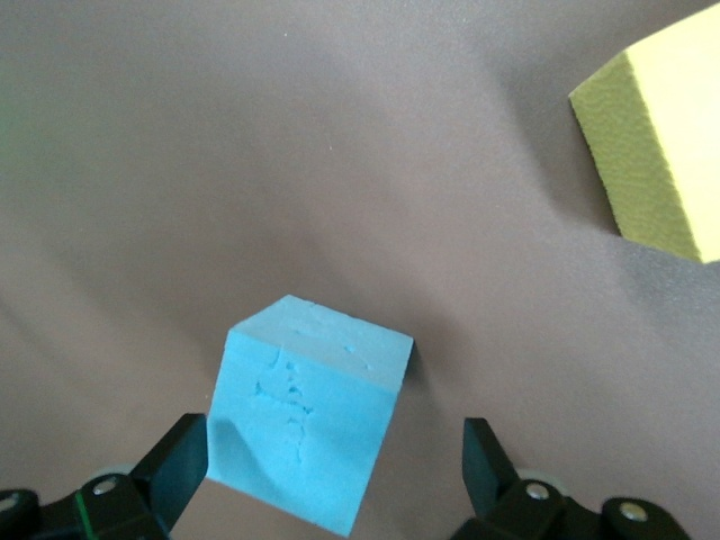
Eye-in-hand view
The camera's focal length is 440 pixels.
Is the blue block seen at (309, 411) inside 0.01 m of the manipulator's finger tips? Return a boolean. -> false
